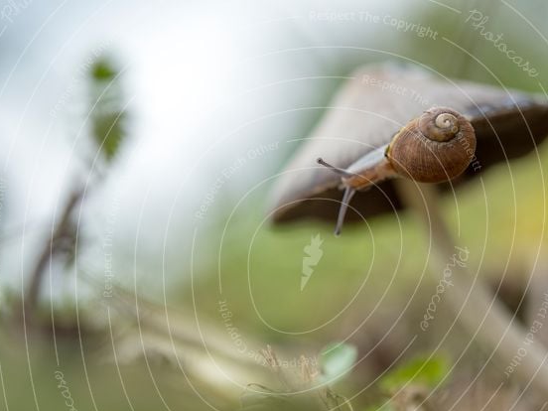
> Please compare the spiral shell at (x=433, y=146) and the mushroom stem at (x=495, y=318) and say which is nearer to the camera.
Should be the spiral shell.
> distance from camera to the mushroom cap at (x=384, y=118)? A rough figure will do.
The mushroom cap at (x=384, y=118) sits about 13 cm away.
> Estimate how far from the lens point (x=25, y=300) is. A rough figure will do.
The depth is 13 cm.
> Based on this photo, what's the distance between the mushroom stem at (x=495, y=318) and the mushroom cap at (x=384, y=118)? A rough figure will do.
That's roughly 4 cm.
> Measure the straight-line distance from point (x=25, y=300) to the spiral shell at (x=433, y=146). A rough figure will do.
They're about 6 cm apart.
